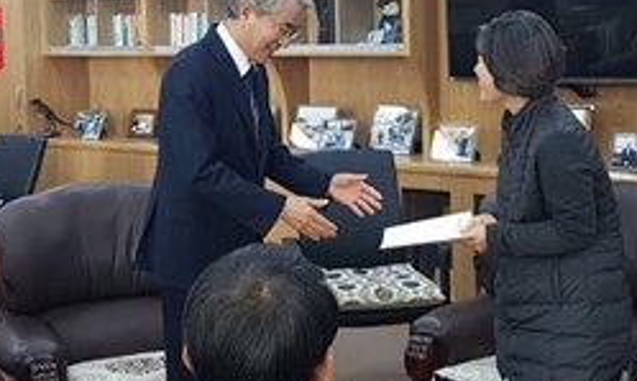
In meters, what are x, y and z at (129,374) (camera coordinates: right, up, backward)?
(-0.54, -0.52, -3.83)

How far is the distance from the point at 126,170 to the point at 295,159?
4175 millimetres

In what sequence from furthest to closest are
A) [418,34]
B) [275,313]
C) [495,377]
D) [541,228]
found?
[418,34], [495,377], [541,228], [275,313]

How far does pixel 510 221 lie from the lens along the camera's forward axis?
318 cm

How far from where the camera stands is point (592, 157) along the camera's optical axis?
9.99ft

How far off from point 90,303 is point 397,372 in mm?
1877

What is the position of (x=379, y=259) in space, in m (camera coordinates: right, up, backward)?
(0.24, -0.27, -5.20)

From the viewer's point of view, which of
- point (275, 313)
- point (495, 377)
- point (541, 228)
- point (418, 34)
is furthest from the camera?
point (418, 34)

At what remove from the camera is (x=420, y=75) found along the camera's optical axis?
6.78 m

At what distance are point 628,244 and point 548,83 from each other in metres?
1.14

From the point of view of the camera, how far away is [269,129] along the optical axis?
3684 mm

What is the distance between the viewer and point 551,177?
3022 mm

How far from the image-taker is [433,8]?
6.74 meters

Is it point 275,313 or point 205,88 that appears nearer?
point 275,313

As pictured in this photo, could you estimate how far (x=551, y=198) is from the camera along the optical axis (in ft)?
9.94

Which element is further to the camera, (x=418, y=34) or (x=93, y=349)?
(x=418, y=34)

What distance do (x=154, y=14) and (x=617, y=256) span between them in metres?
5.43

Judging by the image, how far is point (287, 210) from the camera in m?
3.31

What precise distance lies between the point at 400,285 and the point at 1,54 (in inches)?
186

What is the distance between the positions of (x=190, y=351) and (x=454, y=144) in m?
5.24

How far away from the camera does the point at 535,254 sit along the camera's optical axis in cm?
308

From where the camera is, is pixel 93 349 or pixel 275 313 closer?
pixel 275 313

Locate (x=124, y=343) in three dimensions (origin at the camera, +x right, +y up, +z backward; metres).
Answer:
(-0.60, -0.48, -4.17)
